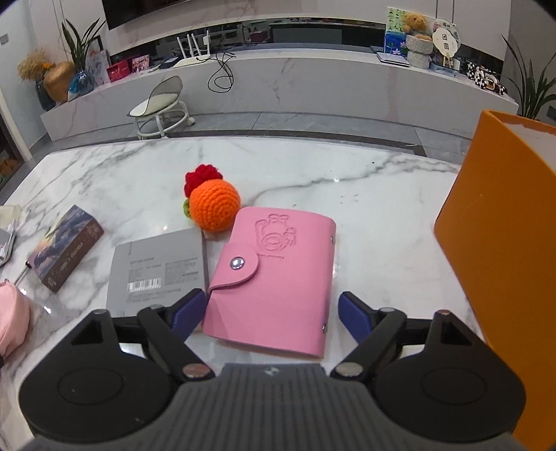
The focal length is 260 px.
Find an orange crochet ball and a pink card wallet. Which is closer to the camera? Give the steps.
Orange crochet ball: at (215, 201), depth ≈ 19.5 cm
Pink card wallet: at (269, 290), depth ≈ 15.8 cm
Compare the depths: 15.8 < 19.5
Answer: pink card wallet
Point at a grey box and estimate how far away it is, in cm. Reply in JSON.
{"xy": [155, 270], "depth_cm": 18.0}
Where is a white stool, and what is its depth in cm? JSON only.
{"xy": [163, 101], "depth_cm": 106.9}
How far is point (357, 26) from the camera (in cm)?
100.7
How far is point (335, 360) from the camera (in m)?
0.146
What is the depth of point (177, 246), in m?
0.193
